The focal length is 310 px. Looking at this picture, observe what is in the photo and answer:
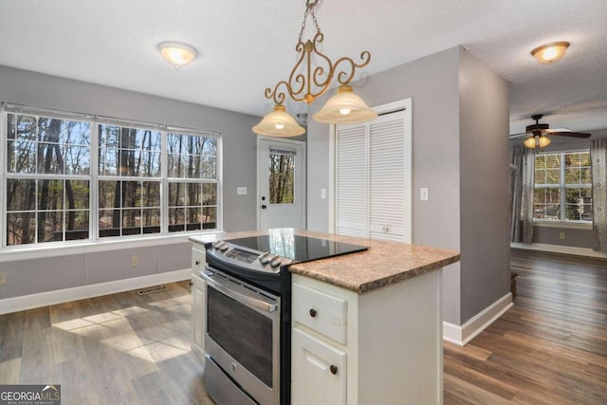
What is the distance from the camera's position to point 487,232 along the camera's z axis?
9.62ft

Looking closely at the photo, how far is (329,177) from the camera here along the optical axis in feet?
11.7

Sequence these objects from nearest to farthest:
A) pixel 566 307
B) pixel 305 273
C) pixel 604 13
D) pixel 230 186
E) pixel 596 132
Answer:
pixel 305 273, pixel 604 13, pixel 566 307, pixel 230 186, pixel 596 132

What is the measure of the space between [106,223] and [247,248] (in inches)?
114

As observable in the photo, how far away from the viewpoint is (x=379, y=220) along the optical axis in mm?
3105

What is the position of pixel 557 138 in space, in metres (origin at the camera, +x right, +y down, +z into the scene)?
(5.04, -1.28, 6.16)

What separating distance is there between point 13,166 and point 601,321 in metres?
6.00

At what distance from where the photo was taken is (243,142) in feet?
15.9

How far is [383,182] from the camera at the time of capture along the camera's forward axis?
3061mm

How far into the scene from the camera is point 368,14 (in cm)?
215

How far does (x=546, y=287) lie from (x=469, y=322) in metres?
2.19

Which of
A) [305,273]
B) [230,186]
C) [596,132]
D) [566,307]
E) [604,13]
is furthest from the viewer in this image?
[596,132]

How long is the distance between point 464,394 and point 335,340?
4.30ft

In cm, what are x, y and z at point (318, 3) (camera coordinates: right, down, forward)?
(10, -130, 203)

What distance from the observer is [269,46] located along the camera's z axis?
8.69ft

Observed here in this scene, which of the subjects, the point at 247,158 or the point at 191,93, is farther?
the point at 247,158

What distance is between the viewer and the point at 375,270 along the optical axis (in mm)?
1254

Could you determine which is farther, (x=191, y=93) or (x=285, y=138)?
(x=285, y=138)

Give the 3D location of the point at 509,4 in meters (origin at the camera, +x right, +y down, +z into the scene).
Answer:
(1.34, -1.29, 2.02)

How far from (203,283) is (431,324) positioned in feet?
4.48

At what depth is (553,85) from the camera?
139 inches

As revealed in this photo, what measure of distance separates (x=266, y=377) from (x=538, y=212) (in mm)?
7383

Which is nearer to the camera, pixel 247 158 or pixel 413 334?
pixel 413 334
